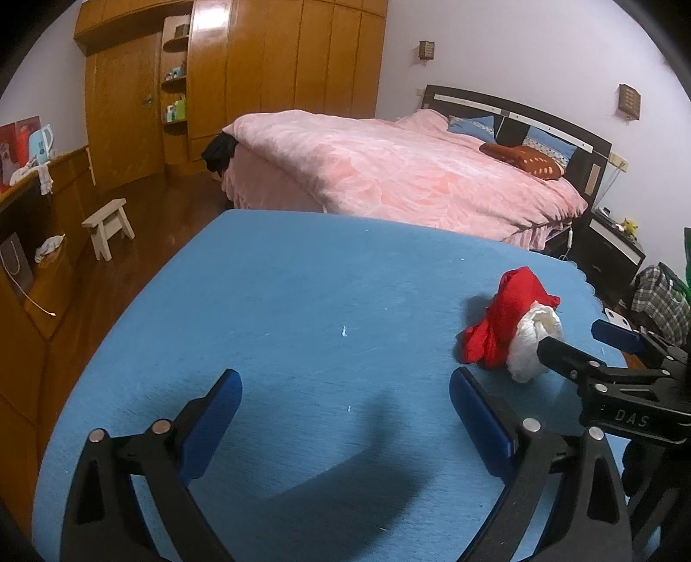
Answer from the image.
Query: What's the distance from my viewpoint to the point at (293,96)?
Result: 225.9 cm.
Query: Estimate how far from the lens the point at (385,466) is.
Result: 12.7 cm.
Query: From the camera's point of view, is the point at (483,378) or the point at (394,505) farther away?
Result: The point at (483,378).
